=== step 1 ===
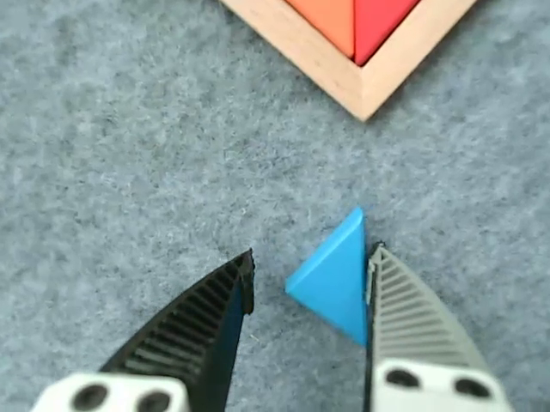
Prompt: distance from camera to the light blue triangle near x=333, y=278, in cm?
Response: 11.8

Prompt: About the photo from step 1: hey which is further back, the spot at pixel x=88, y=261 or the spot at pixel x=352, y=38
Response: spot at pixel x=88, y=261

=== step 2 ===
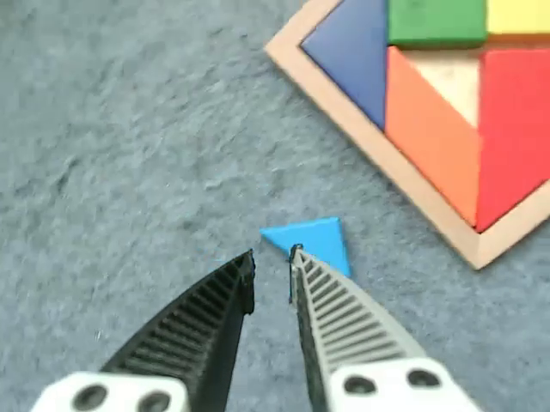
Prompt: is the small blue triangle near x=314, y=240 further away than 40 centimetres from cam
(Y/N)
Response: N.

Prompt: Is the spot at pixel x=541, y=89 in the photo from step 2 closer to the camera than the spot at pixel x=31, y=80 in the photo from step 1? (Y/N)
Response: N.

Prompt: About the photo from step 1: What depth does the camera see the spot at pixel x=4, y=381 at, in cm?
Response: 14.9

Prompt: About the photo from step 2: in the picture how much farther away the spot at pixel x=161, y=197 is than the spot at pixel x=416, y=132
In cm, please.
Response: 3.1

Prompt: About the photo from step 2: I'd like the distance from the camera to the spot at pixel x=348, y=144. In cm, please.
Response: 16.3

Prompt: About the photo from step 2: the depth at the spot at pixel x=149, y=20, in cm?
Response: 17.7

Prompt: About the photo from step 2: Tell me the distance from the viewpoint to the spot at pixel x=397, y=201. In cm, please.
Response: 16.0

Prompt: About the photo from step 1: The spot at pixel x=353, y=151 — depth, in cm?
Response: 11.3

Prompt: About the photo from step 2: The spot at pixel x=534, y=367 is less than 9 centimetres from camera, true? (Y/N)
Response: N.

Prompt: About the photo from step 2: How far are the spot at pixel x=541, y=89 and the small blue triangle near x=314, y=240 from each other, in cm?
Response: 9.9

